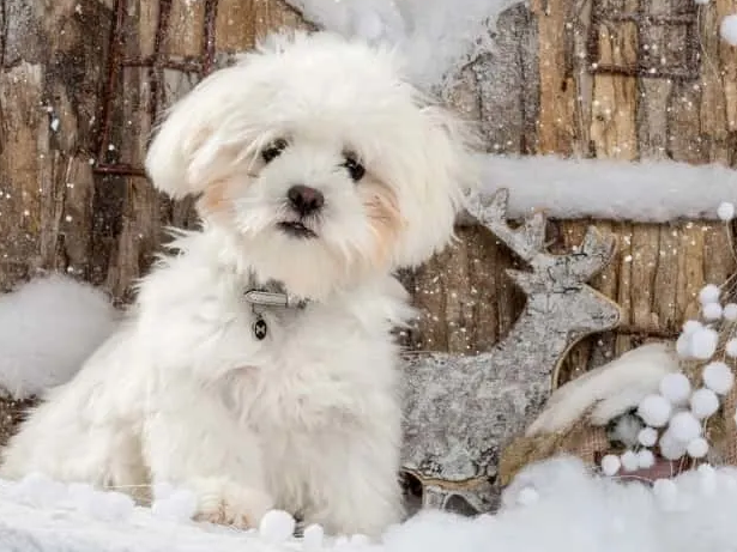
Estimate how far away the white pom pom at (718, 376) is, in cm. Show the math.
Endpoints: (718, 361), (718, 394)
Real size: about 5.6 cm
Size in the image = 394 - 361 = 33 px
Focal length: about 1110 px
Distance from the camera = focal length * real size / size in the image = 1110 * 5.6 / 33 = 188.4 cm
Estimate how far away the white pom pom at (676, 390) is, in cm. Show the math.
Endpoints: (658, 389), (691, 389)
Real size: about 5.5 cm
Size in the image = 691 - 658 = 33 px
Distance from the camera = focal length * real size / size in the image = 1110 * 5.5 / 33 = 185.0 cm
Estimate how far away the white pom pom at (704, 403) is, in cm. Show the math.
Endpoints: (703, 387), (703, 419)
Real size: about 5.2 cm
Size in the image = 419 - 387 = 32 px
Distance from the camera = focal length * real size / size in the image = 1110 * 5.2 / 32 = 180.4 cm
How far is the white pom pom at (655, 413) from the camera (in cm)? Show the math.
Endpoints: (637, 410), (672, 410)
Real size: about 6.0 cm
Size in the image = 672 - 637 = 35 px
Distance from the camera = focal length * real size / size in the image = 1110 * 6.0 / 35 = 190.3 cm
